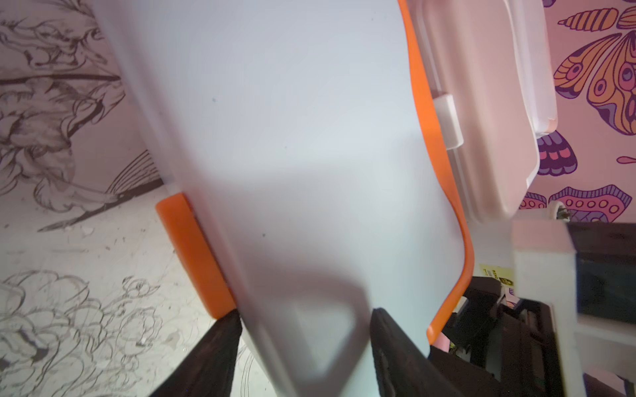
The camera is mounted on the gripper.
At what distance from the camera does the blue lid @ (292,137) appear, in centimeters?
Depth: 7.5 centimeters.

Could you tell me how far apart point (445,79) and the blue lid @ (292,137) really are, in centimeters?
About 18.9 centimeters apart.

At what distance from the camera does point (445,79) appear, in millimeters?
Looks like 194 millimeters.

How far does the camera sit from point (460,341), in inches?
7.4 inches or so.

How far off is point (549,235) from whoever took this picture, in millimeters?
It's about 106 millimeters away.

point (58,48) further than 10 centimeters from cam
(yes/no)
yes

